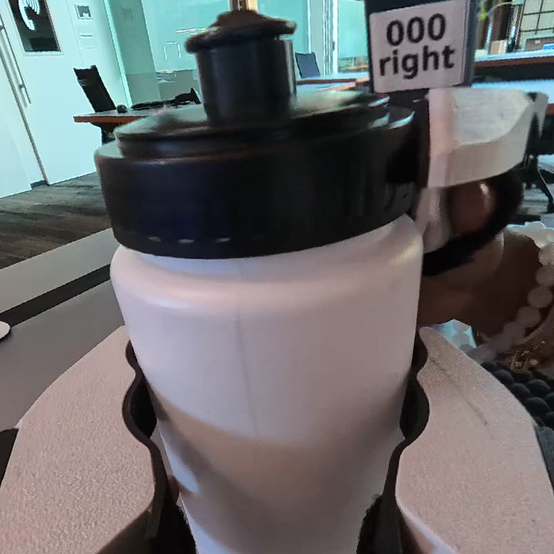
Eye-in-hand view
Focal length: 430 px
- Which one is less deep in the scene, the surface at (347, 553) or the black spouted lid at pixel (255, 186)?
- the black spouted lid at pixel (255, 186)
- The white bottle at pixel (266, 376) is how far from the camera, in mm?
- 80 millimetres
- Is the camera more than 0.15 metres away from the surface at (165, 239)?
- no
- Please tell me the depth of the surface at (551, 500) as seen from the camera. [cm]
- 7 centimetres
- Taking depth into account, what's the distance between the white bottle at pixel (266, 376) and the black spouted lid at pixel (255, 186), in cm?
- 3 centimetres
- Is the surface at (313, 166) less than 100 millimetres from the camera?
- yes
